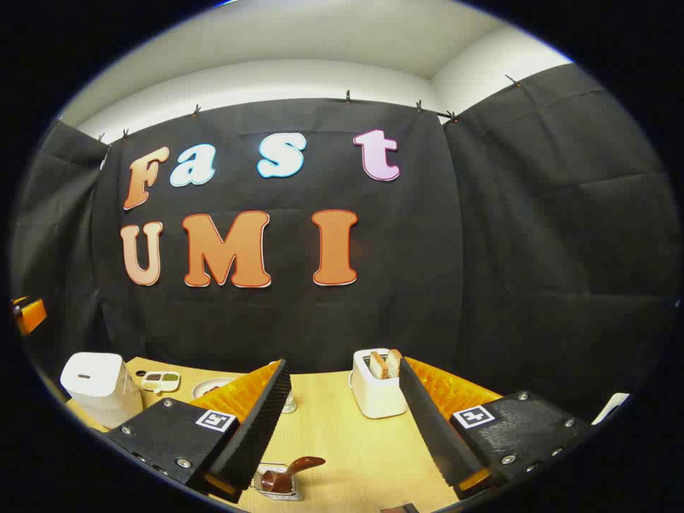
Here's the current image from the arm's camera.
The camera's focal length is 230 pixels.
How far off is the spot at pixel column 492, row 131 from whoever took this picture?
0.679 meters
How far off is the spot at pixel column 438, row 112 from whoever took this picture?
0.939 meters
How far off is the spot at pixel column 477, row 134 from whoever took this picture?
0.766 meters
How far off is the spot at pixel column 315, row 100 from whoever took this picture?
0.814 meters
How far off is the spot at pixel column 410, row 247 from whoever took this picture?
0.840 meters
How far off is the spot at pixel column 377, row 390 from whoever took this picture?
0.414 meters
